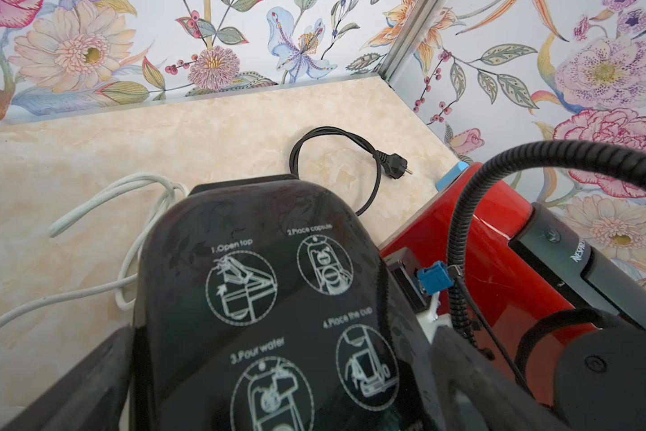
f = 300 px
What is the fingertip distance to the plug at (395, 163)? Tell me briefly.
Distance from the fingertips to the plug at (395, 163): 0.450 m.
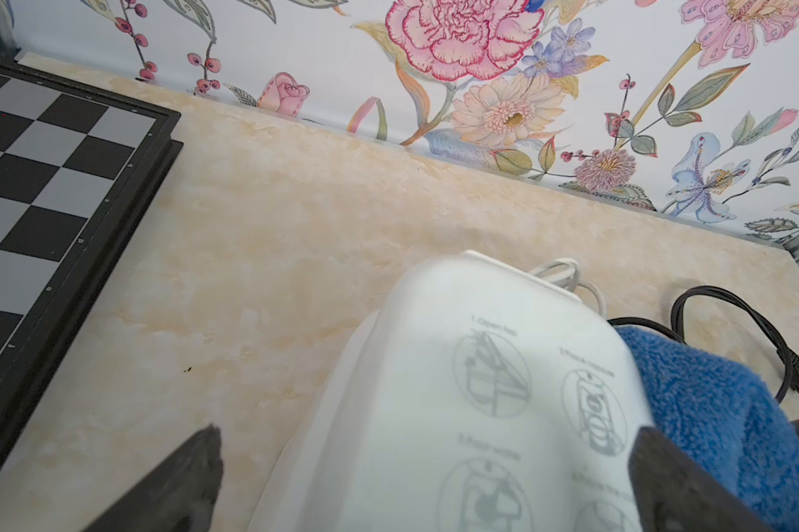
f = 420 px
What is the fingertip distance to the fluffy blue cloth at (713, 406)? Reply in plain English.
Distance from the fingertips to the fluffy blue cloth: 0.093 m.
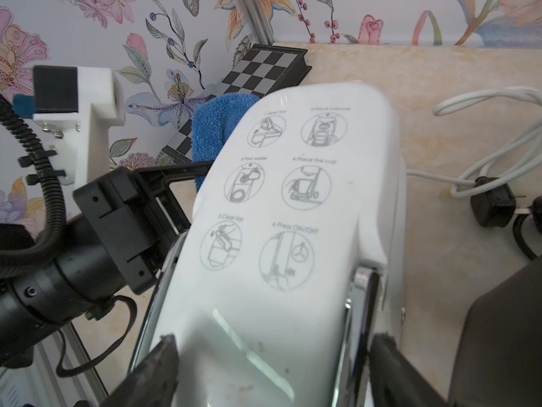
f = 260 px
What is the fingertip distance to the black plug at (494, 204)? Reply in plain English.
Distance from the fingertips to the black plug at (494, 204): 0.281 m.
